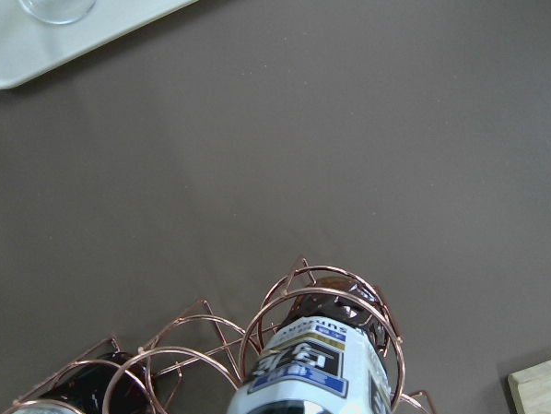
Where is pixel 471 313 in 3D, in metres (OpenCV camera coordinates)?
(0.166, 0.090, 0.361)

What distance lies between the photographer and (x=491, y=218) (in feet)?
1.163

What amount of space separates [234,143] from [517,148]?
23.2cm

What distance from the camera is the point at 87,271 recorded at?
356 mm

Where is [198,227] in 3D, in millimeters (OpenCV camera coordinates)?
(-64, 17, 353)

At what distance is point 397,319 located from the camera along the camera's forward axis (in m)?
0.361

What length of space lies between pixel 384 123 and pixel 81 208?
259mm

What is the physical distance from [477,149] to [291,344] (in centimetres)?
24.5

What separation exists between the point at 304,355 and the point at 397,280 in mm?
196

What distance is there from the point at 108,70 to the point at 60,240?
0.145 m

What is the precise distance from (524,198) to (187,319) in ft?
0.972

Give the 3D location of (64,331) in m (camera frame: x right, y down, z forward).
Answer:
(-0.178, 0.105, 0.360)

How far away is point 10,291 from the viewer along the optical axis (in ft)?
1.170

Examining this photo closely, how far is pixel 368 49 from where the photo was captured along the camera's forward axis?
0.342m

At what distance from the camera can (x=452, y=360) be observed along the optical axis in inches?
14.34

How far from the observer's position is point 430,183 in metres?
0.352

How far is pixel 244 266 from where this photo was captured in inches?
14.02

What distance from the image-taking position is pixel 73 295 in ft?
1.172
